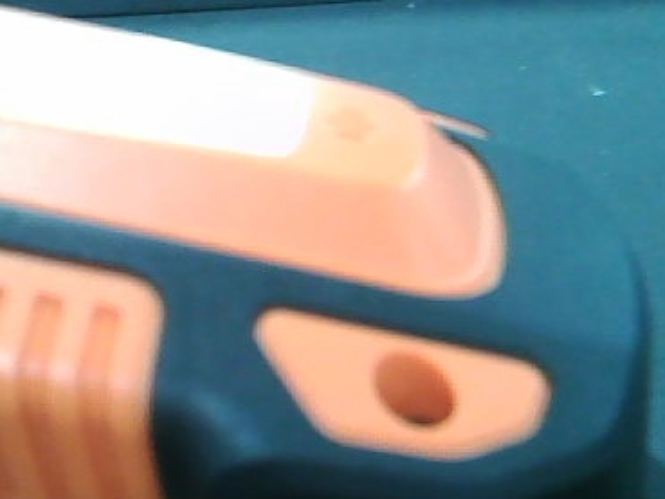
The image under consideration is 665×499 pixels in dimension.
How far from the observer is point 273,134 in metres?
0.077

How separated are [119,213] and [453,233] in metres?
0.026

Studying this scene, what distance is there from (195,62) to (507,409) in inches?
1.84

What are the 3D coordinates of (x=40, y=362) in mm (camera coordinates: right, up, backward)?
(-20, -8, -60)

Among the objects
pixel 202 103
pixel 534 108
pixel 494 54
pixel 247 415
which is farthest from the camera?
pixel 494 54

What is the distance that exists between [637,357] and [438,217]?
0.018 metres

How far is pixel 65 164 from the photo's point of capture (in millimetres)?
68

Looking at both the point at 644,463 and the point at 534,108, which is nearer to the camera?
the point at 644,463

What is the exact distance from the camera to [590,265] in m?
0.073

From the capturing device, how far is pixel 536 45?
59.5 centimetres

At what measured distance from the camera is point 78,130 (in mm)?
71

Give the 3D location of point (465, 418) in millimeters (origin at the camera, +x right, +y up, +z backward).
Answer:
(9, -11, -62)

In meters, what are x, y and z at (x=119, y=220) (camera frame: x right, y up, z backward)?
(-0.016, 0.002, -0.065)

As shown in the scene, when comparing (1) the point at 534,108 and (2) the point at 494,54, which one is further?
(2) the point at 494,54

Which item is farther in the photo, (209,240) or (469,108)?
(469,108)

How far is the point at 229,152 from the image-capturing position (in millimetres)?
73

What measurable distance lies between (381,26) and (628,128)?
221 millimetres

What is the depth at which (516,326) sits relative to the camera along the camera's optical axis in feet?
0.219

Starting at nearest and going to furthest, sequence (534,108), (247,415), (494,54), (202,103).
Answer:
(247,415), (202,103), (534,108), (494,54)

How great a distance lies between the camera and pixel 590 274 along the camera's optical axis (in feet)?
0.238

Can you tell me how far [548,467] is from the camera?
60 millimetres
